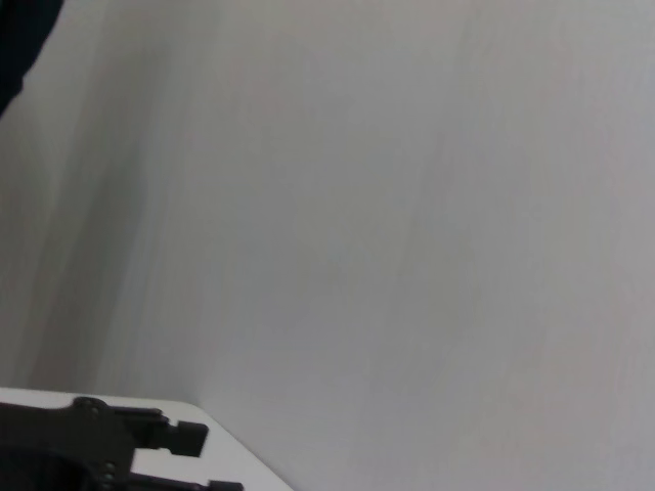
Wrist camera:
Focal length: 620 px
Q: Guess how far point 329,260 is from the lens. Answer in cm.
A: ~62.5 centimetres
Q: How much more remote from the camera is point 104,392 than point 619,437? Answer in cm.
A: ~58.4 centimetres
Q: Please report the distance between the lens and point 571,282. Answer in cm.
A: ~41.7 centimetres
